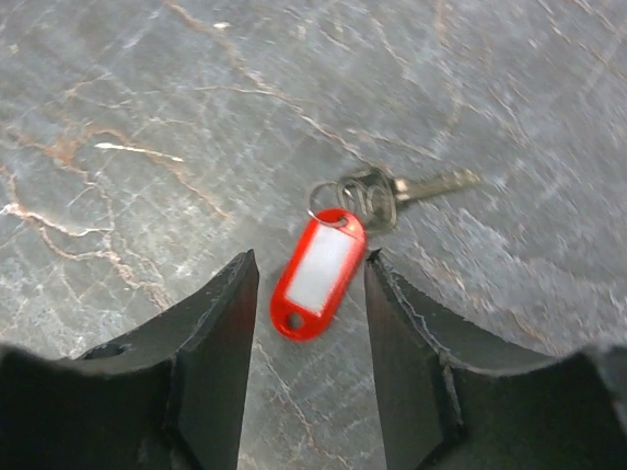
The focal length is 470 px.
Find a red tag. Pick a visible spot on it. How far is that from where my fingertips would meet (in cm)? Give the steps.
Where the fingertips would meet: at (309, 262), depth ≈ 15.0 cm
Red tag: at (328, 253), depth ≈ 16.4 cm
Forward = object depth − fingertip depth = 16.4 − 15.0 = 1.4 cm
Right of the fingertips ≈ 0.6 cm
Down from the fingertips ≈ -0.1 cm
Straight-line distance = √(forward² + right² + down²) = √(1.4² + 0.6² + (-0.1)²) = 1.5 cm
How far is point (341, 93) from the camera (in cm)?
18.2
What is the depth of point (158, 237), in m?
0.172
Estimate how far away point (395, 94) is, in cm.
18.2
